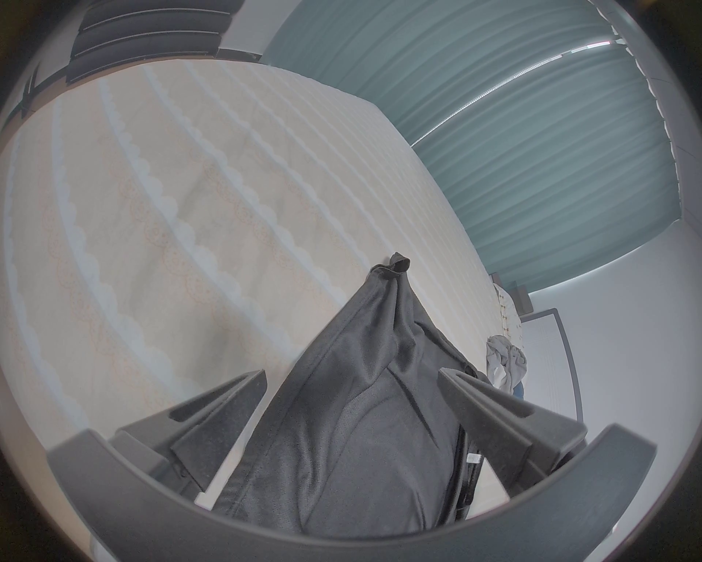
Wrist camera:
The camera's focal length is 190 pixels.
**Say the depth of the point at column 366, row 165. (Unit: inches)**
15.2 inches

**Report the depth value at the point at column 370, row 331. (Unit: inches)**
8.1 inches

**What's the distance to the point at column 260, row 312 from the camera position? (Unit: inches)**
5.7 inches

